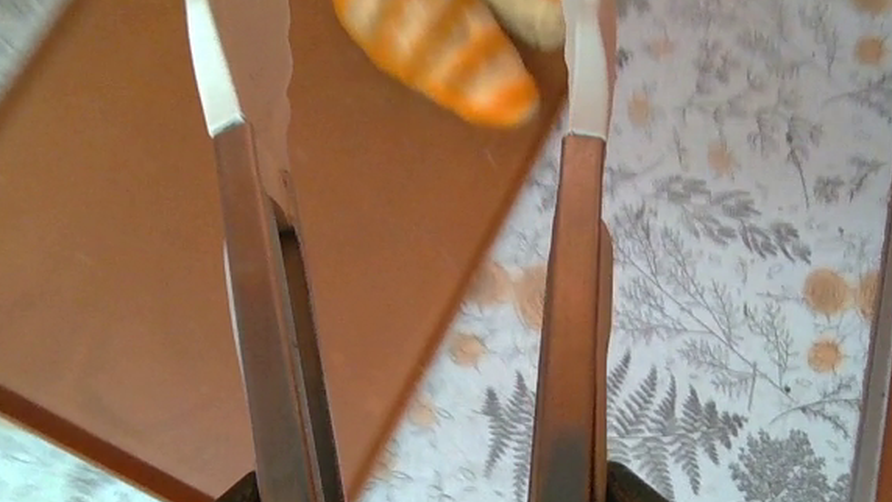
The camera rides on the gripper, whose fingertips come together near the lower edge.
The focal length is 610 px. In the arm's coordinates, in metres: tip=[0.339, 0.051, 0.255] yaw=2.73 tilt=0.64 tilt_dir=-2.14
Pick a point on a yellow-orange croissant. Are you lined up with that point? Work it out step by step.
Yellow-orange croissant: at (428, 31)
Spot straight below the gripper: (380, 423)
Gap right in the picture ≈ 0.023 m
Gap up in the picture ≈ 0.204 m
Picture right, in the arm's axes = (cos(yaw), sin(yaw)) = (cos(2.73), sin(2.73)) = (-0.916, 0.400)
Picture up, in the arm's axes = (-sin(yaw), cos(yaw)) = (-0.400, -0.916)
Move = gap right · picture right + gap up · picture up = 0.023 · (-0.916, 0.400) + 0.204 · (-0.400, -0.916) = (-0.103, -0.178) m
Target = tip + move = (0.339, 0.051) + (-0.103, -0.178) = (0.236, -0.127) m
Distance to move = √((-0.103)² + (-0.178)²) = 0.206 m
Lined up (within 0.02 m)? 0.206 ≥ 0.02, so no
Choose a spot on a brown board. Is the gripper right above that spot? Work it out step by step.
Brown board: at (74, 286)
Spot straight below the gripper: (380, 423)
Gap right in the picture ≈ -0.162 m
Gap up in the picture ≈ 0.073 m
Picture right, in the arm's axes = (cos(yaw), sin(yaw)) = (cos(2.73), sin(2.73)) = (-0.916, 0.400)
Picture up, in the arm's axes = (-sin(yaw), cos(yaw)) = (-0.400, -0.916)
Move = gap right · picture right + gap up · picture up = -0.162 · (-0.916, 0.400) + 0.073 · (-0.400, -0.916) = (0.119, -0.132) m
Target = tip + move = (0.339, 0.051) + (0.119, -0.132) = (0.458, -0.081) m
Distance to move = √(0.119² + (-0.132)²) = 0.178 m
Lined up (within 0.02 m)? 0.178 ≥ 0.02, so no
